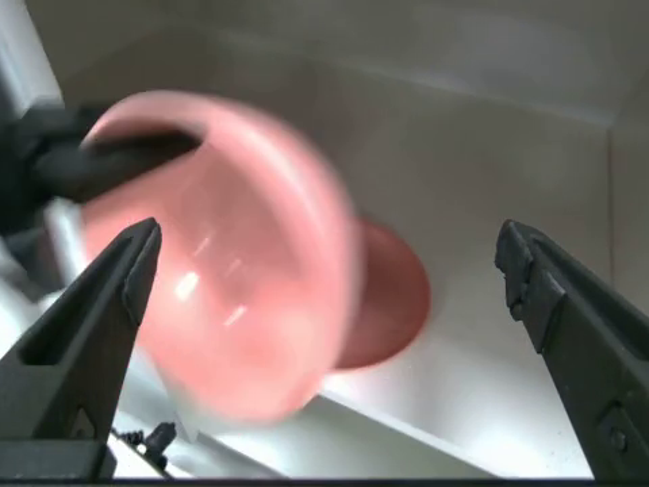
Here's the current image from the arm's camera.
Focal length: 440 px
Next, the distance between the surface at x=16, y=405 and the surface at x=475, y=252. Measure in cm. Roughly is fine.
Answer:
It's about 37cm.
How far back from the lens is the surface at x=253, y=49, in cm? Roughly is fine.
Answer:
63cm, roughly.
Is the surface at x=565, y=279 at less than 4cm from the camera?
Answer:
no
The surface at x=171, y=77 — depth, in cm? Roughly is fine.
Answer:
Roughly 59cm from the viewpoint.
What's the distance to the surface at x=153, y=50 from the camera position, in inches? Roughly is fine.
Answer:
I'd estimate 25in.
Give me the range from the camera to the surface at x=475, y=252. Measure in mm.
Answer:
It's about 392mm away.
